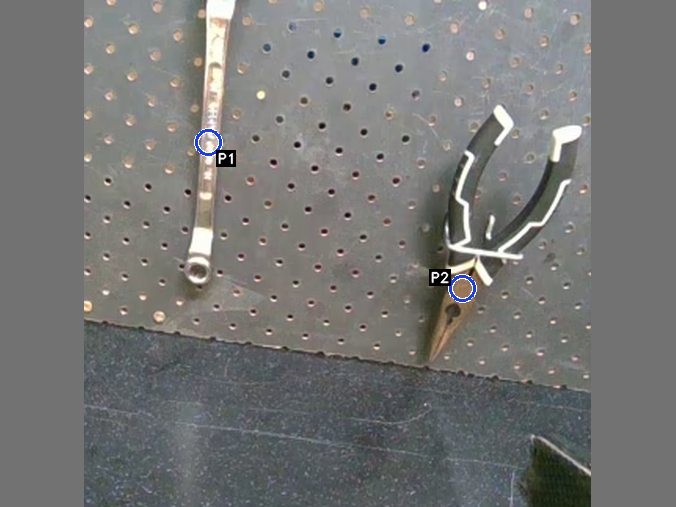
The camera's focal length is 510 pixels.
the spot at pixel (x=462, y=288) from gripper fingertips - 10.1 in
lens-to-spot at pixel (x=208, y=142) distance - 12.1 in
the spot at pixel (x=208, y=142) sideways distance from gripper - left by 2.1 in
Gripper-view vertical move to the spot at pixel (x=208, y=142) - up
